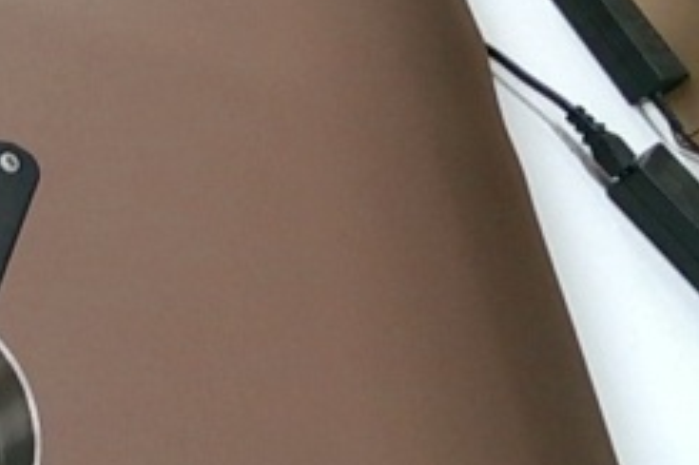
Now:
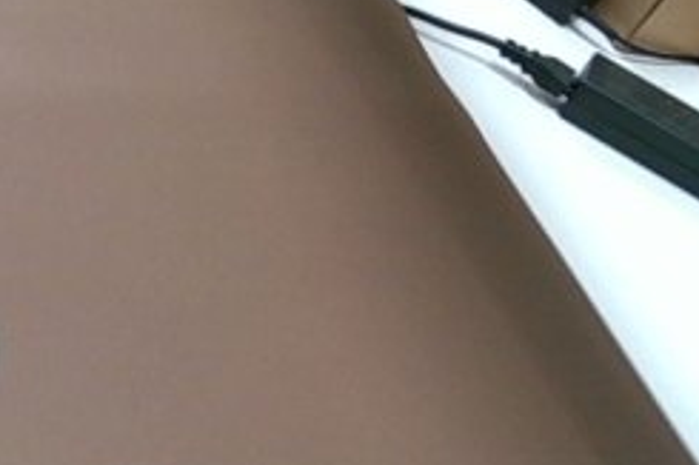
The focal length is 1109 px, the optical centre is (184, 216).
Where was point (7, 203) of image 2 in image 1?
[64, 142]
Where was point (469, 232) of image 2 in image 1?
[495, 288]
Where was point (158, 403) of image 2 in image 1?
[162, 380]
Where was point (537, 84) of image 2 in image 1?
[595, 158]
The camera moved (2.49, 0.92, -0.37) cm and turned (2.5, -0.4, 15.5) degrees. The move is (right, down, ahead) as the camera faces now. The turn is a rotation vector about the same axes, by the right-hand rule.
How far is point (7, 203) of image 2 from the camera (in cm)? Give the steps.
Same point in image 1: (64, 142)
Lens distortion: small
With the camera's turn undone = (64, 142) rotated by (-2.5, 0.4, -15.5) degrees = (63, 224)
Disparity in x = 63 - 7 = 56 px
Pixels from centre = 63 - 184 = -121 px
Depth = (focal length · move right - pixels from centre · move ahead) / disparity = (1109 · 2.49 - (-121) · (-0.37)) / 56 = (2761.41 - 44.77) / 56 = 2716.64 / 56 = 48.5 cm
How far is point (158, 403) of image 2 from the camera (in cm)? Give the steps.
Same point in image 1: (162, 380)
Lens distortion: small
With the camera's turn undone = (162, 380) rotated by (-2.5, 0.4, -15.5) degrees = (221, 428)
Disparity in x = 221 - 158 = 63 px
Pixels from centre = 221 - 184 = 37 px
Depth = (focal length · move right - pixels from centre · move ahead) / disparity = (1109 · 2.49 - 37 · (-0.37)) / 63 = (2761.41 - (-13.69)) / 63 = 2775.1 / 63 = 44.0 cm
